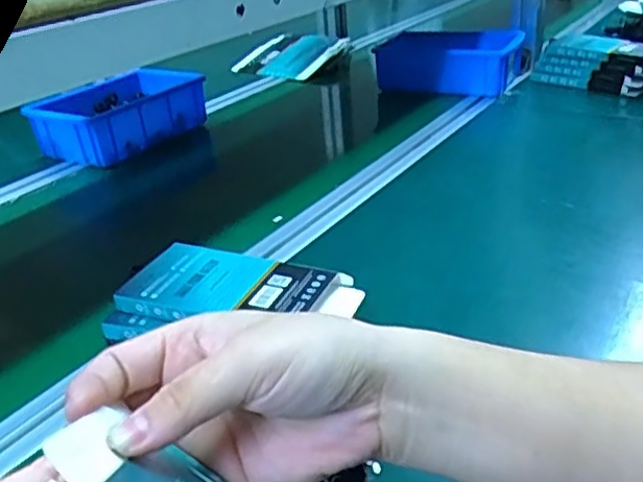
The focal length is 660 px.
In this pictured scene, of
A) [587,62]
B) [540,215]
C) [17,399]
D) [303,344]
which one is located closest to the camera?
[303,344]

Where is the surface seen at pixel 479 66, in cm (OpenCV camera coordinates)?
(21.5, -23.7, 89.8)

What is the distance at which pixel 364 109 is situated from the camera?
1225 mm

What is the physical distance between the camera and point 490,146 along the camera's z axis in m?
0.767

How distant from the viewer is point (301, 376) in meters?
0.243

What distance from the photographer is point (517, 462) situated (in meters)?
0.281

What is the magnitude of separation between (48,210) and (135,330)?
34.4 cm

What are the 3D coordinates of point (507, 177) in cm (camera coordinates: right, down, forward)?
(19.6, -6.7, 69.7)

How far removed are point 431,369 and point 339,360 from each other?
4.4 centimetres

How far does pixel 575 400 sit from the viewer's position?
0.947 ft

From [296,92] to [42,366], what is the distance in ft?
2.276

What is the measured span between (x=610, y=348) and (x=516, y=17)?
742mm

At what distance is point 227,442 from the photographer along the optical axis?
0.273m

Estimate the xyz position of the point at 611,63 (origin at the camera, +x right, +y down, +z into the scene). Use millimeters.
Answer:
(382, -235, 871)

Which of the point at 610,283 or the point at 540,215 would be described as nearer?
the point at 610,283

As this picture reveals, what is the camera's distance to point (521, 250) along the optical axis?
1.782ft

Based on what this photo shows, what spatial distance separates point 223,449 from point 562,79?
0.814 meters

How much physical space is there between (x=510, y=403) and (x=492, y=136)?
1.825ft

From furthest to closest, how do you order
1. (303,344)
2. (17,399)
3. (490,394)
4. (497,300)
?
(497,300) > (17,399) > (490,394) > (303,344)

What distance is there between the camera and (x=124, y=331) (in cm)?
44.8

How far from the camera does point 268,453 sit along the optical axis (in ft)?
0.882

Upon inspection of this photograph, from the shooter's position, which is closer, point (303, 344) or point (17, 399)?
point (303, 344)
